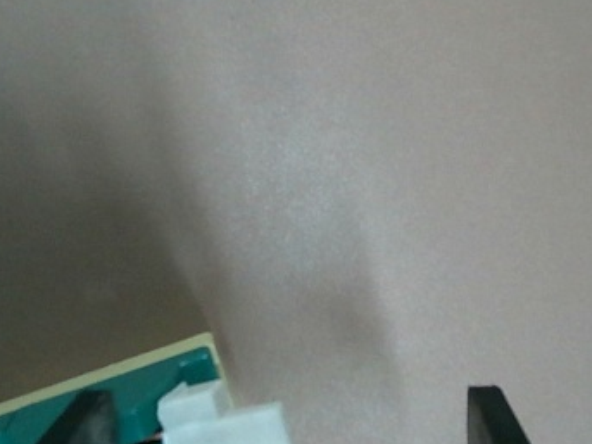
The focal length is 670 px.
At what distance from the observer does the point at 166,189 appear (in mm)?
203

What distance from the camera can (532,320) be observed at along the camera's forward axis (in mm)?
224

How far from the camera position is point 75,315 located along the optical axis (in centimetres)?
20.0

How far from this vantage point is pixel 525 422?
22.4 centimetres

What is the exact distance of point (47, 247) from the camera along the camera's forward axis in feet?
0.651

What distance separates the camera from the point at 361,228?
0.213 m

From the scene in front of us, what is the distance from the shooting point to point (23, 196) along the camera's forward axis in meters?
0.197

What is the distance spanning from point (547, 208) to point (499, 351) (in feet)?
0.167

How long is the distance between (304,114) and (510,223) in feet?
0.256

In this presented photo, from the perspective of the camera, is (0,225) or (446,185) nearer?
(0,225)

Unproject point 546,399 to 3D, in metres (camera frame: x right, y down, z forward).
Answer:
(0.085, 0.060, 0.225)

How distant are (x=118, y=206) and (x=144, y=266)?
0.020 metres

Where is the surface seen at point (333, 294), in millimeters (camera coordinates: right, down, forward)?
(12, 23, 212)

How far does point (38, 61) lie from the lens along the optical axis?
196 mm

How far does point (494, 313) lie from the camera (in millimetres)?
221

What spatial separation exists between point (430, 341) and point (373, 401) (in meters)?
0.027

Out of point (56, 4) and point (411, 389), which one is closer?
point (56, 4)

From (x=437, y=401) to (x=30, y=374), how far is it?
0.125 m

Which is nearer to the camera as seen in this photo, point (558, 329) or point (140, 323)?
point (140, 323)

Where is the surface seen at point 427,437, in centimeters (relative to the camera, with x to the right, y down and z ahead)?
(4.3, 7.0, 21.9)
